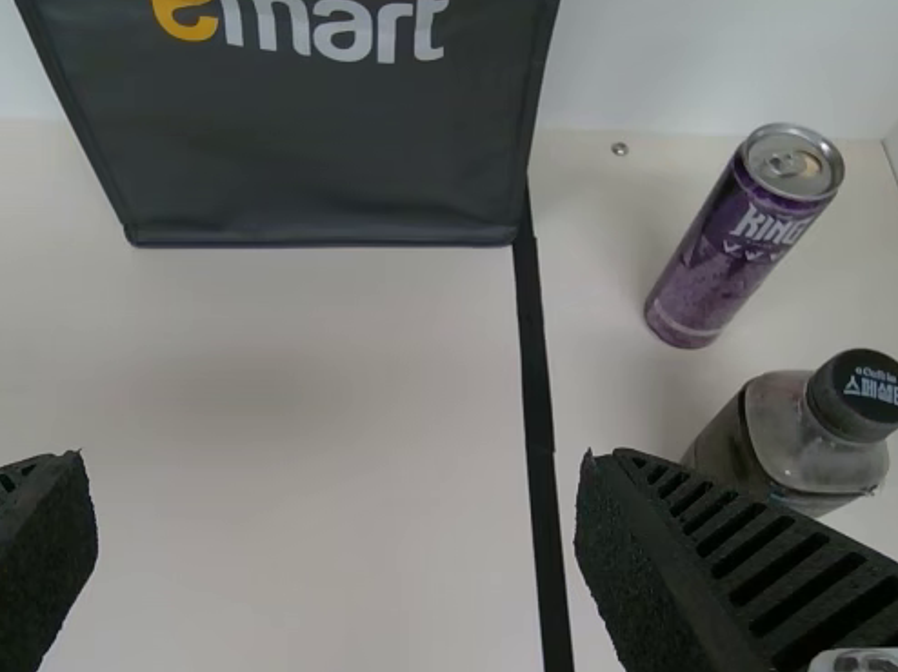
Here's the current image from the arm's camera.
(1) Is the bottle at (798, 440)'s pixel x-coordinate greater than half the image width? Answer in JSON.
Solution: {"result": "yes"}
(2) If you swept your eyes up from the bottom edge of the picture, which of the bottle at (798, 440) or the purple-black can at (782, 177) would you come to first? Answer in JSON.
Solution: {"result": "the bottle"}
